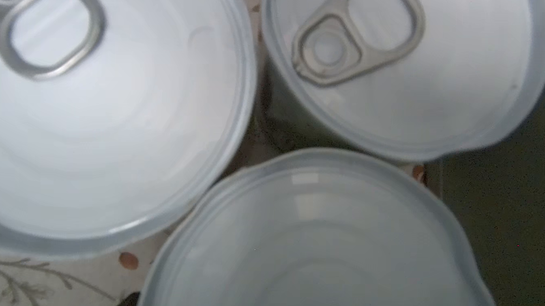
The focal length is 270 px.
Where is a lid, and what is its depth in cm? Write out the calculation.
Position in the image: (313, 287)
Edges: (150, 271), (477, 271)
Apparent span = 477 - 150 = 327 px
Actual span ≈ 6.7 cm
Depth = focal length * actual span / apparent span = 270 * 6.7 / 327 = 5.5 cm
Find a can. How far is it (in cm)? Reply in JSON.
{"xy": [69, 42], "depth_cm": 5.9}
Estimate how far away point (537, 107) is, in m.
0.08
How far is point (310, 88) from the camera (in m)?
0.06
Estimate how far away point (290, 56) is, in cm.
6.4
